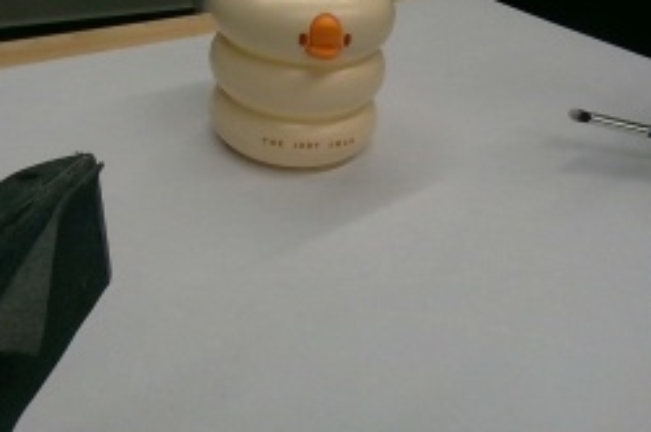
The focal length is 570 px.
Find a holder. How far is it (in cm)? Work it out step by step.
Location: (298, 63)
Opposite edges: (212, 63), (384, 63)
Size in the image = 384 - 212 = 172 px
True size ≈ 9.6 cm
Distance from the camera = focal length × true size / size in the image = 570 × 9.6 / 172 = 31.8 cm
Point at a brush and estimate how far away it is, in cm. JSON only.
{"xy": [628, 126], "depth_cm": 37.7}
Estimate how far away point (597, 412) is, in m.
0.211
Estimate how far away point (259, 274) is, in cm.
25.2
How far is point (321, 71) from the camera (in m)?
0.294
